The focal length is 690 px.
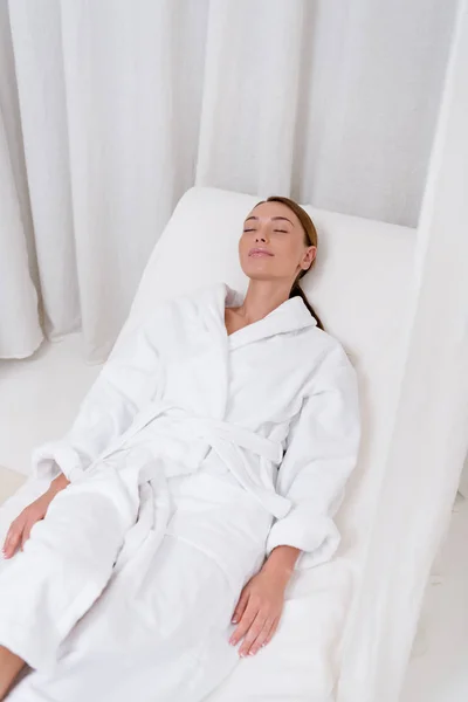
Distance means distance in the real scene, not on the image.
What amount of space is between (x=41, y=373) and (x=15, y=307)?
0.75 ft

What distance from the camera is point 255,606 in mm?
1084

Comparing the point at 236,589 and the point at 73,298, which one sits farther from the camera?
the point at 73,298

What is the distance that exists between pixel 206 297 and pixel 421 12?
2.50ft

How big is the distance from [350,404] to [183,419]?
0.31 m

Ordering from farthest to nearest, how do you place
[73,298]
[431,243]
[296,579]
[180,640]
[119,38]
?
[73,298] > [119,38] > [296,579] > [180,640] > [431,243]

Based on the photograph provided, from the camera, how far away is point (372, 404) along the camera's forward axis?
137 centimetres

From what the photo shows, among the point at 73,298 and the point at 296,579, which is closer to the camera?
the point at 296,579

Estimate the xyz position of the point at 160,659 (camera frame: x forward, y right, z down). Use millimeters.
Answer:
(973, -103, 434)

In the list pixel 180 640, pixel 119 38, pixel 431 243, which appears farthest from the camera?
pixel 119 38

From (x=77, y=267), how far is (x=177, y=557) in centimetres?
120

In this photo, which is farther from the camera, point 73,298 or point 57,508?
point 73,298

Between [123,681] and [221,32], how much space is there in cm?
134

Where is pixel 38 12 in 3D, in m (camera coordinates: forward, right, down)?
(1.80, -0.51, -0.88)

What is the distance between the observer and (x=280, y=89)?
158 cm

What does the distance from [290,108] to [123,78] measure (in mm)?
472

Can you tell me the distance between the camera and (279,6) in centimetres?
152

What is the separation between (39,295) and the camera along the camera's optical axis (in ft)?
7.64

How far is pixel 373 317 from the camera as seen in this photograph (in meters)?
1.42

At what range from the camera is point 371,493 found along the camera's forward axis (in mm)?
1314

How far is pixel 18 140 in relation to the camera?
2.09 meters

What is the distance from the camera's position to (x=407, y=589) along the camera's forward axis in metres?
0.87

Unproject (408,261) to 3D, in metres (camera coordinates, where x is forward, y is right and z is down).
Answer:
(1.43, 0.36, -0.19)
